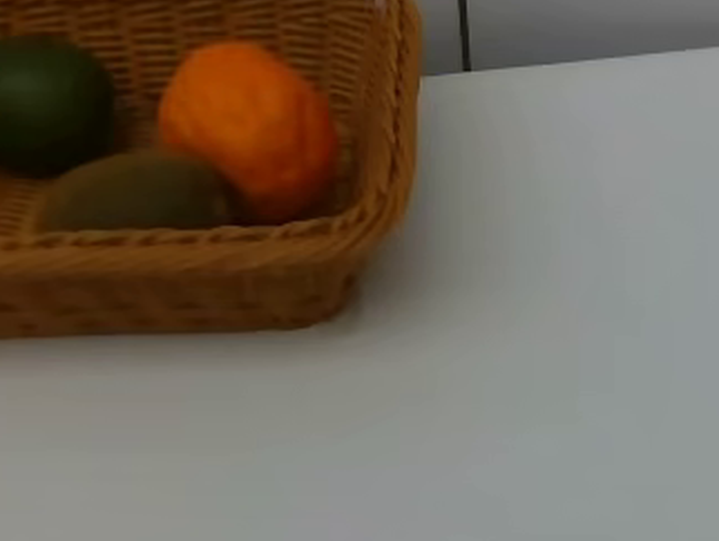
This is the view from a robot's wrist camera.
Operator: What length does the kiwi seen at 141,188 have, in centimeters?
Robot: 7.1 centimeters
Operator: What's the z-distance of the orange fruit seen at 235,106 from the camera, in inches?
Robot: 21.6 inches
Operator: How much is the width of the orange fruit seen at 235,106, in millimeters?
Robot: 78 millimeters
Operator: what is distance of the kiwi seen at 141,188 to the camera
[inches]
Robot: 21.0 inches
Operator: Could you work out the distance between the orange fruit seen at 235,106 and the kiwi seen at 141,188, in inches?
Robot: 2.1 inches
